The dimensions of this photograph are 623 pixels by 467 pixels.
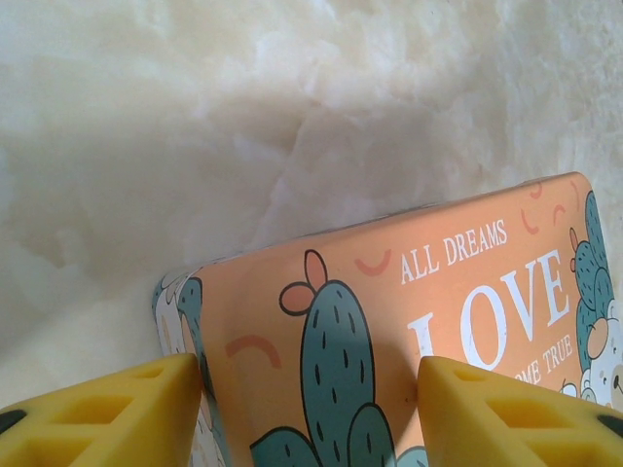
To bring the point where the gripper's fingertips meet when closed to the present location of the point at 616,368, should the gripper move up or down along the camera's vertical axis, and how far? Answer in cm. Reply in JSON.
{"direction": "down", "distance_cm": 2.1}

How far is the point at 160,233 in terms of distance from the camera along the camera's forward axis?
0.440ft

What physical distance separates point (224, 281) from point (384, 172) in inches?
5.61

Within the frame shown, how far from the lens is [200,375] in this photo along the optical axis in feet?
0.307

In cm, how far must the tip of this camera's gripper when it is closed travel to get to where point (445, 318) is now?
3.9

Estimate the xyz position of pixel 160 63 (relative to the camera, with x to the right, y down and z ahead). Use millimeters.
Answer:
(-53, -63, 139)

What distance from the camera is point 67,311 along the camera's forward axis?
11.7cm

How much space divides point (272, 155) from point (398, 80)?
96 millimetres

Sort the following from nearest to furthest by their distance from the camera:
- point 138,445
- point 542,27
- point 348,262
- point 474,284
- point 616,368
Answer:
point 138,445 < point 348,262 < point 474,284 < point 616,368 < point 542,27

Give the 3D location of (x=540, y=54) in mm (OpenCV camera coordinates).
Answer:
(191, -148, 307)

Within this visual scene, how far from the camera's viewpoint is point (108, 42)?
0.425 feet

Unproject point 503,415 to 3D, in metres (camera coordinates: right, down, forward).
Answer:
(0.038, 0.034, 0.072)

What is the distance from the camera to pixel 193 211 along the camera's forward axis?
0.141 metres

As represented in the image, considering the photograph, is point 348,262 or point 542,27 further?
point 542,27

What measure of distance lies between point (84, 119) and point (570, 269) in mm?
181

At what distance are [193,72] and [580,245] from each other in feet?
0.543

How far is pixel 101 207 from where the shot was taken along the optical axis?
12.5cm

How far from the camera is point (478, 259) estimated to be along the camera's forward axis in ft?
0.365

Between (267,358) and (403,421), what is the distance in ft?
0.135

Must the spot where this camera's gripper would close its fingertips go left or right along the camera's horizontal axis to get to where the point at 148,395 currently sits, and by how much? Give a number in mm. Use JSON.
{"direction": "left", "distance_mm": 30}

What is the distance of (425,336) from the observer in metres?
0.097

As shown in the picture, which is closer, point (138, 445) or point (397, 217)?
point (138, 445)

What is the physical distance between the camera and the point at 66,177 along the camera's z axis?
120 mm

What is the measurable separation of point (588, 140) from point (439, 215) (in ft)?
1.112

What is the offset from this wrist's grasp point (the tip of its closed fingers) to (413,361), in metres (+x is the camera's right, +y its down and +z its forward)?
(0.026, -0.004, 0.000)

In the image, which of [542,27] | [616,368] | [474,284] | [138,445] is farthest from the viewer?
[542,27]

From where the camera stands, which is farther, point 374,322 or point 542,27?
point 542,27
